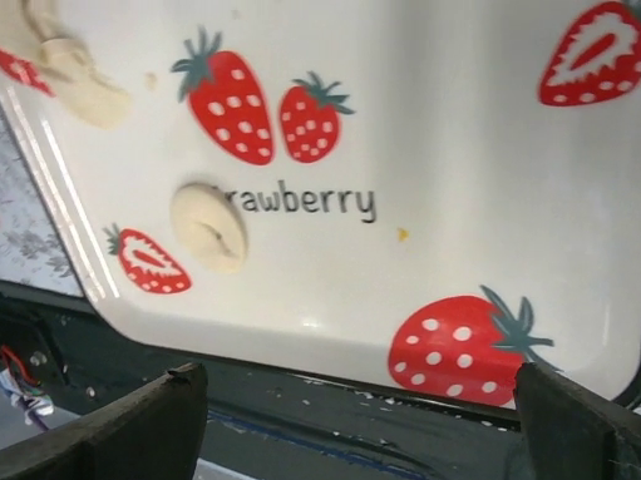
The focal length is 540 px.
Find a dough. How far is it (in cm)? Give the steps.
Pixel: (205, 219)
Edges: (177, 194), (243, 260)
Size in pixels = √((243 - 177)² + (260 - 194)²) = 93 px
True size ≈ 5.2 cm
Distance = focal length × true size / size in pixels = 540 × 5.2 / 93 = 30.2 cm
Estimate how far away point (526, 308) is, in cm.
24.6
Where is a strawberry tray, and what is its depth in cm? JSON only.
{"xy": [349, 178], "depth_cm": 25.1}
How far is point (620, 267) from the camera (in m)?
0.217
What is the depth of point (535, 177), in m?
0.214
